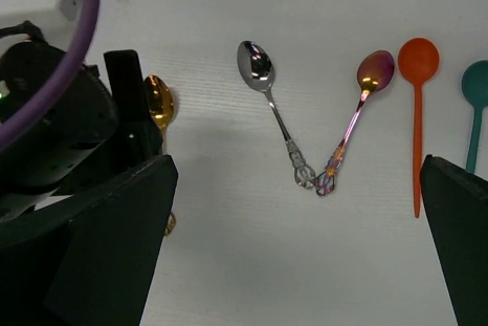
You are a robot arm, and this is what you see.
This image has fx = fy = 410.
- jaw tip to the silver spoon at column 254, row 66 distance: 0.282 m.
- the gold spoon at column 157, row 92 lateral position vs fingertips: Left 0.142 m.
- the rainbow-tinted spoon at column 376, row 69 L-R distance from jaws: Right 0.079 m.
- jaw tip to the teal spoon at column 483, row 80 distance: 0.311 m.
